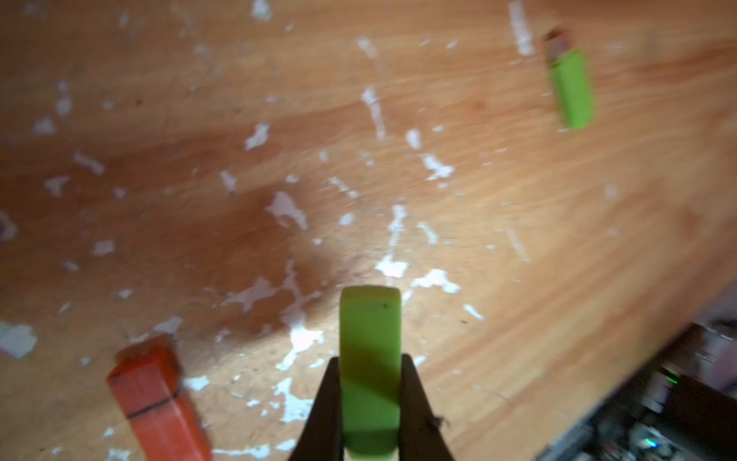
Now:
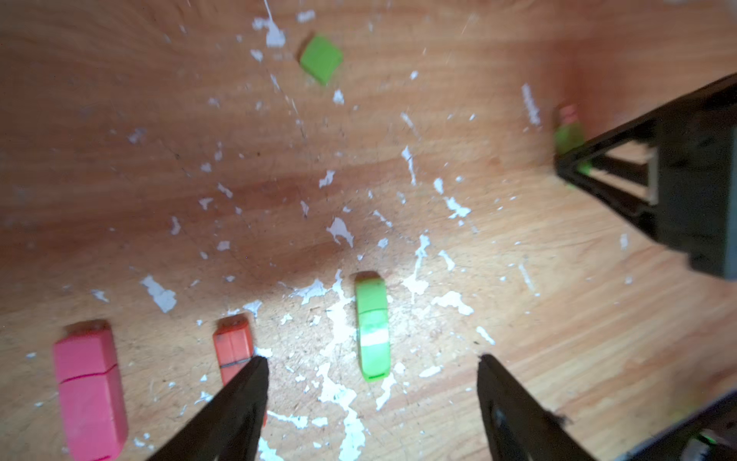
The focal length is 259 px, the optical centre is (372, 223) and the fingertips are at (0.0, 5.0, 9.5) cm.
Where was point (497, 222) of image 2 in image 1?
[484, 181]
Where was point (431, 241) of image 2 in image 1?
[408, 211]
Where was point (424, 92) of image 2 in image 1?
[388, 6]
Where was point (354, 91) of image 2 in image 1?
[286, 1]
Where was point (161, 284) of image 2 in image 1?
[4, 319]
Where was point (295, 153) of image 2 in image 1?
[201, 100]
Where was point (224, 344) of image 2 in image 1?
[127, 386]
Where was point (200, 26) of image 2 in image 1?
out of view
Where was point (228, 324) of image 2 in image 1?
[134, 356]
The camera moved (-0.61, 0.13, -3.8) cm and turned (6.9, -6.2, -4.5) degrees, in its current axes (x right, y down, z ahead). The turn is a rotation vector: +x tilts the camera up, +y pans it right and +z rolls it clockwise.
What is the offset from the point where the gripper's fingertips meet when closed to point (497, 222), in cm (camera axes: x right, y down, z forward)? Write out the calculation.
In image 1: (484, 181)
Lens distortion: small
Corrected for the turn = (484, 181) rotated by (-6.9, 6.2, 4.5) degrees = (520, 222)
Disparity in x = 520 - 497 = 23 px
Pixels from centre = 520 - 372 = 148 px
Depth = (focal length * move right - pixels from centre * move ahead) / disparity = (259 * (-0.61) - 148 * (-3.8)) / 23 = (-157.99 - (-562.4)) / 23 = 404.41 / 23 = 17.6 cm
Right of the camera = (x - centre x) * depth / focal length = (497 - 372) * 17.6 / 259 = 8.5 cm
Down from the camera = (y - centre y) * depth / focal length = (222 - 223) * 17.6 / 259 = -0.1 cm
Offset = (right, down, depth) - fingertips = (8.5, -0.1, 17.6) - (0.0, 5.0, 9.5) = (8.5, -5.1, 8.1) cm
Between the fingers? no
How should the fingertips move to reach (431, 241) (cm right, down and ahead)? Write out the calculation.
In image 1: (408, 211)
Lens distortion: small
Corrected for the turn = (408, 211) rotated by (-6.9, 6.2, 4.5) degrees = (437, 246)
Disparity in x = 437 - 431 = 6 px, too small to triangulate
Estimated depth ≈ 16.9 cm
Right of the camera = (x - centre x) * depth / focal length = (431 - 372) * 16.9 / 259 = 3.8 cm
Down from the camera = (y - centre y) * depth / focal length = (241 - 223) * 16.9 / 259 = 1.2 cm
Offset = (right, down, depth) - fingertips = (3.8, 1.2, 16.9) - (0.0, 5.0, 9.5) = (3.8, -3.8, 7.4) cm
Between the fingers? no
